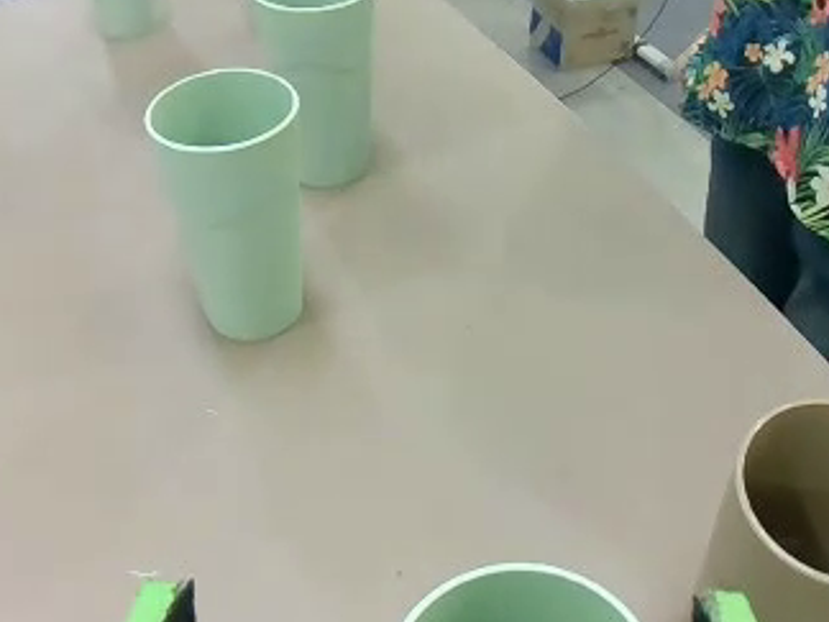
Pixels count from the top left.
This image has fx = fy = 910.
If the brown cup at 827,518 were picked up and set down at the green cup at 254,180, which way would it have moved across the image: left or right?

left

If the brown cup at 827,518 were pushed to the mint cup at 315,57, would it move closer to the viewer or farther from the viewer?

farther

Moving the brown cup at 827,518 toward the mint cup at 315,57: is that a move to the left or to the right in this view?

left

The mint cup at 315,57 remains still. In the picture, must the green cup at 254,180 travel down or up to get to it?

up

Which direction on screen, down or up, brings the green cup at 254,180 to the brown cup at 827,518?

down

